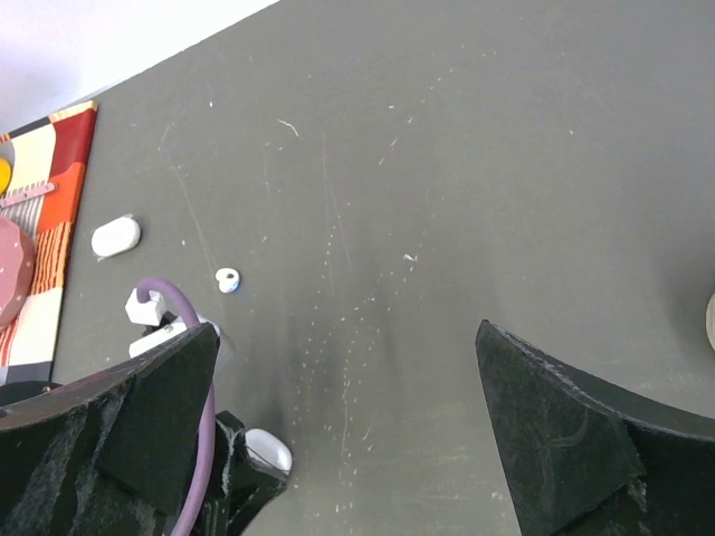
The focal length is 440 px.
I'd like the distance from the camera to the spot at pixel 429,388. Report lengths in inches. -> 13.9 inches.
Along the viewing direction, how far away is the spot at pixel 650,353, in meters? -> 0.301 meters.
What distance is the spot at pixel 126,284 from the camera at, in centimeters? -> 52.3 centimeters.
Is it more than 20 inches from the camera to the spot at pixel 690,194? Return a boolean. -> False
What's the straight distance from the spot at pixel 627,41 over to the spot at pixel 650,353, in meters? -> 0.263 meters.
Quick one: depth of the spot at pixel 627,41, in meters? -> 0.368 meters.
